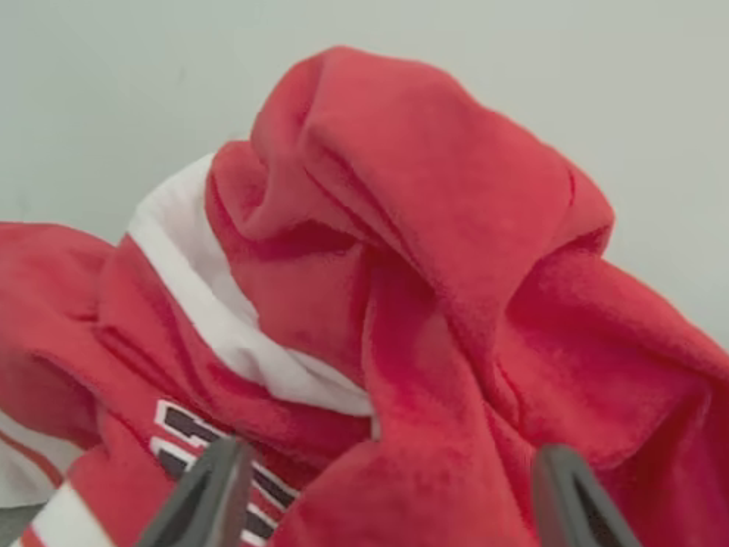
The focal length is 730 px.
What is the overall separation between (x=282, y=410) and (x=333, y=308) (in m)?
0.026

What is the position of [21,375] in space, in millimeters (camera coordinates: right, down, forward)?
(-75, 22, 158)

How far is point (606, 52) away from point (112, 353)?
489 mm

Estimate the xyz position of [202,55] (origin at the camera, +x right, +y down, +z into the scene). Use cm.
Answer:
(-9.8, -12.9, 47.4)

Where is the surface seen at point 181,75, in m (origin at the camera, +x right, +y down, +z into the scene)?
(-0.112, -0.118, 0.477)

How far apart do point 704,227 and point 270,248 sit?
62.1cm

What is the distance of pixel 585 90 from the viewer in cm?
56.2

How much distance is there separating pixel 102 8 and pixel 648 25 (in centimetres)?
36.8

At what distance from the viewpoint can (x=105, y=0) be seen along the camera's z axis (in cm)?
44.4

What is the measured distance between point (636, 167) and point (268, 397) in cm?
53.8

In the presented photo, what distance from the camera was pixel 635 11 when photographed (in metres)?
0.539

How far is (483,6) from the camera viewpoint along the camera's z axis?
50.9 cm

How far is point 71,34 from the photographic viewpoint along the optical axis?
448mm

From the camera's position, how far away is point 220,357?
14.7cm

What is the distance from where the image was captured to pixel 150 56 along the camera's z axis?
0.466 m

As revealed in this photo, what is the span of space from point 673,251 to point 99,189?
49.8 centimetres

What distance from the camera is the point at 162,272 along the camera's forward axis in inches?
6.30

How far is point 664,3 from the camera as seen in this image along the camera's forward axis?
0.542m
